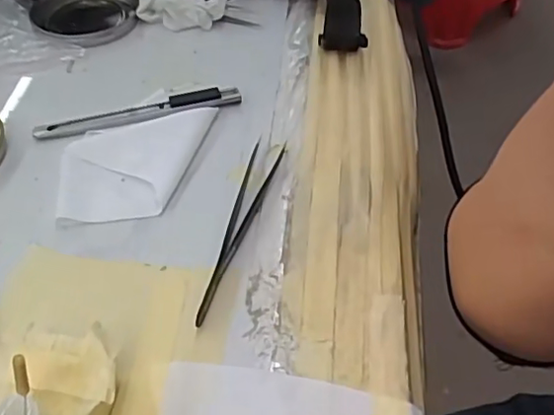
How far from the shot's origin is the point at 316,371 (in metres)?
0.25

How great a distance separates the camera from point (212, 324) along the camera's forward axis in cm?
26.4

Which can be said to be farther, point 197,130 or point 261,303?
point 197,130

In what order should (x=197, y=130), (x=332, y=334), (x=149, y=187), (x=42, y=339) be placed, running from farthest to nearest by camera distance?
(x=197, y=130)
(x=149, y=187)
(x=332, y=334)
(x=42, y=339)

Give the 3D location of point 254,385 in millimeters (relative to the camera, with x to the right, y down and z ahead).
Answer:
(-10, 75, 248)

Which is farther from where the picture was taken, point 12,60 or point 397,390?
point 12,60

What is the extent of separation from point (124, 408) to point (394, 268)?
141mm

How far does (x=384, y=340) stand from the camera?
0.867 ft

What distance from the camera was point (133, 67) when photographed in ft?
1.32

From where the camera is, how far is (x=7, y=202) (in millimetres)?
315

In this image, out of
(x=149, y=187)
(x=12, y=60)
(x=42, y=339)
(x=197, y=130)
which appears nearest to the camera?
(x=42, y=339)

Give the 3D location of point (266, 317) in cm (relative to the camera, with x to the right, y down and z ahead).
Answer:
(-0.5, 5.1, 27.1)

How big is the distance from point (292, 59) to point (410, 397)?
0.809ft

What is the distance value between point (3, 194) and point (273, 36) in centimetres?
21.5

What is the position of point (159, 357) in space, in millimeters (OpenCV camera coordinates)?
(-51, 65, 254)

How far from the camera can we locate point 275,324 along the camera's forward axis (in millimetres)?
269

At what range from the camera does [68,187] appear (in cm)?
32.0

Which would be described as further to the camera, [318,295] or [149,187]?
[149,187]

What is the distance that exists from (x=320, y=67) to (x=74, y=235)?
0.19 meters

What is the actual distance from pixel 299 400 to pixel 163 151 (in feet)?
0.53

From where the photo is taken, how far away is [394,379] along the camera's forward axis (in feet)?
0.82

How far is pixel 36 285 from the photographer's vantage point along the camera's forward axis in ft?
0.91
